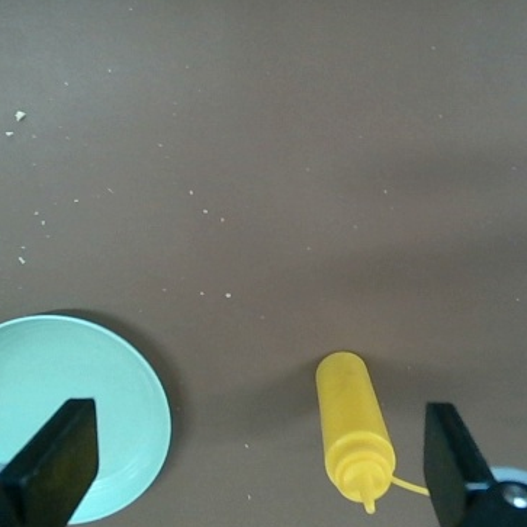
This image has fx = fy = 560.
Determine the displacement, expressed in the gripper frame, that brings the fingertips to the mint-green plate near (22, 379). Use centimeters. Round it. left: 24, then down: 13, then forward: 32
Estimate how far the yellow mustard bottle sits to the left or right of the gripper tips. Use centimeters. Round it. right: 5
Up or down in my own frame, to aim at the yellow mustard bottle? down
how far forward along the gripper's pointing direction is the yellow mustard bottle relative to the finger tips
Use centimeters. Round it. 21
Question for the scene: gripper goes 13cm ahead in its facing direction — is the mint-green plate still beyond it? Yes
